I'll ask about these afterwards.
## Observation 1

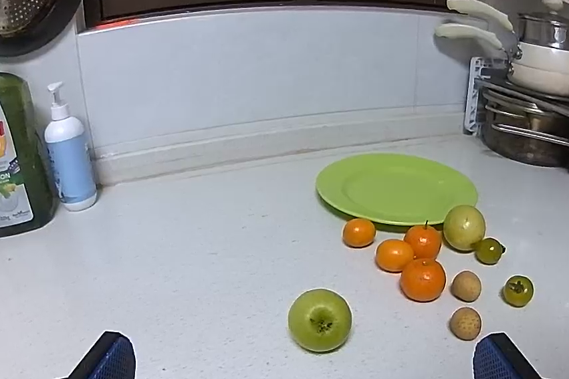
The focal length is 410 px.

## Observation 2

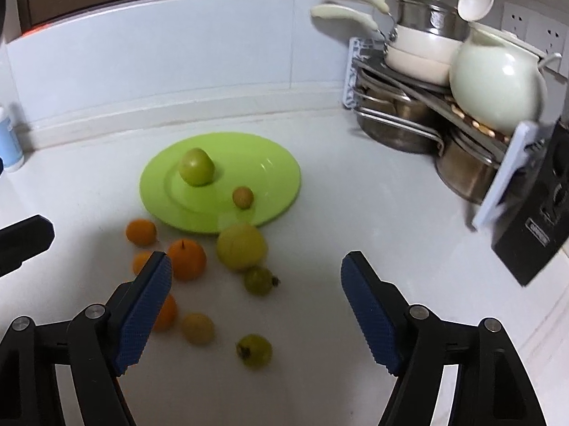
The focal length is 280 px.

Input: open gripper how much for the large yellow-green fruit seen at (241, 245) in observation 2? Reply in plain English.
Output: The breadth of the large yellow-green fruit seen at (241, 245) in observation 2 is about 4.7 cm.
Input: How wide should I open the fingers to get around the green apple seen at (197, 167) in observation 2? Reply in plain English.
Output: The real width of the green apple seen at (197, 167) in observation 2 is roughly 4.7 cm.
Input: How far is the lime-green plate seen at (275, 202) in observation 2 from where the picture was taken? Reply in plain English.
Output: The lime-green plate seen at (275, 202) in observation 2 lies at roughly 34.2 cm from the camera.
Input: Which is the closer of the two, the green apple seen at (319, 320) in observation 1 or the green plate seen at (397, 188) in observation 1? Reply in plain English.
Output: Checking the green apple seen at (319, 320) in observation 1 against the green plate seen at (397, 188) in observation 1, the one with less depth is the green apple.
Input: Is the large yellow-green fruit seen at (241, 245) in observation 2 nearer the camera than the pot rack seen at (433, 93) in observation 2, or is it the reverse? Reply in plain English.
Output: Of the large yellow-green fruit seen at (241, 245) in observation 2 and the pot rack seen at (433, 93) in observation 2, the camera is closer to the large yellow-green fruit.
